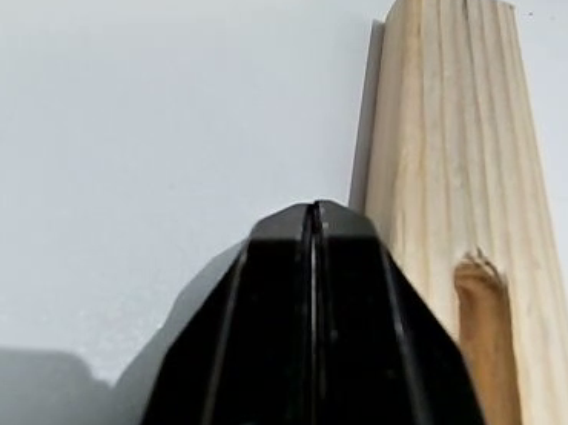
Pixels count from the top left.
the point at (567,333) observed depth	9 cm.
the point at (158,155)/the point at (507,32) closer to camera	The point at (158,155).
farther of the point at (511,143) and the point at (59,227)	The point at (511,143).
